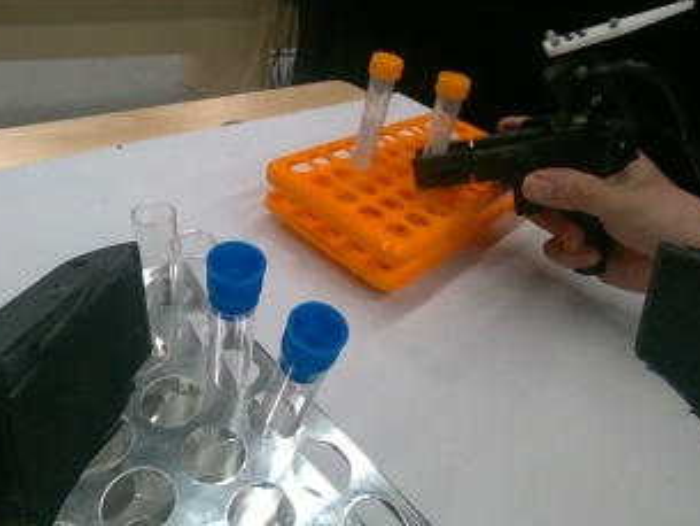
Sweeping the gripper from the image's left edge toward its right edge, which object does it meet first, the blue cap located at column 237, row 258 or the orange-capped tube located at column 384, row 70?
the blue cap
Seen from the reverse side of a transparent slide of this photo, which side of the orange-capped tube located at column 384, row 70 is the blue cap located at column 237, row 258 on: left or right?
right
